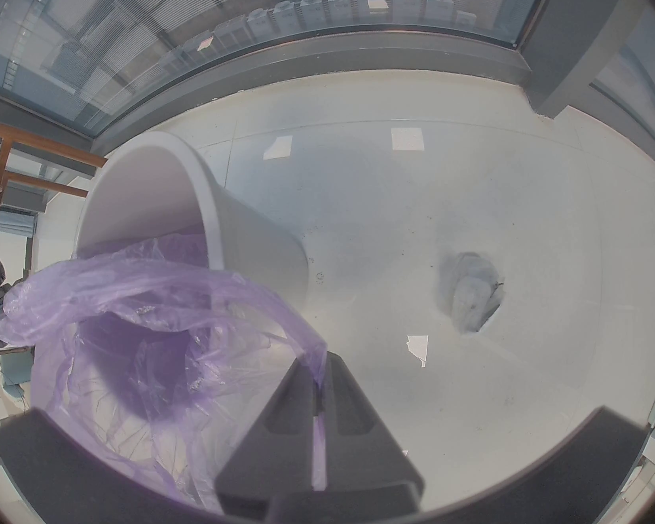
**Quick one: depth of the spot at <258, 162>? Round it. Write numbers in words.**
Thirteen inches.

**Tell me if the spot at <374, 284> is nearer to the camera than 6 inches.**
Nope.

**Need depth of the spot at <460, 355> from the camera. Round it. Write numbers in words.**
Eleven inches.

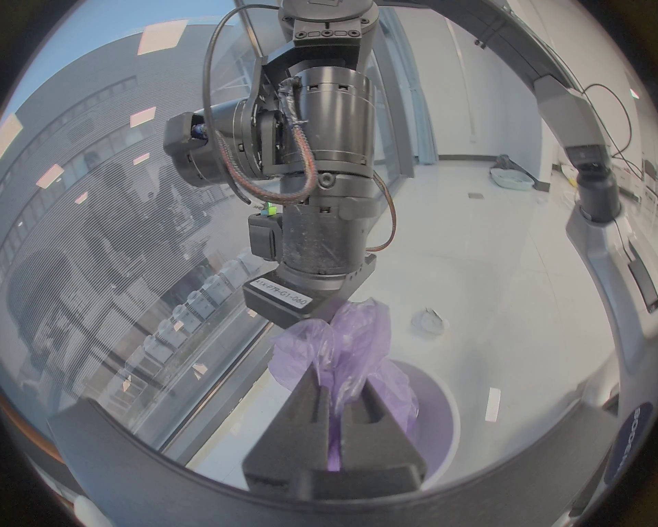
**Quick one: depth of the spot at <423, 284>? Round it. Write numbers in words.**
Twenty-five inches.

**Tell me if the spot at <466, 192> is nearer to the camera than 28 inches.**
Nope.

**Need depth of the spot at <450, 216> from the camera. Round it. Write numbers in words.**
Thirty-seven inches.

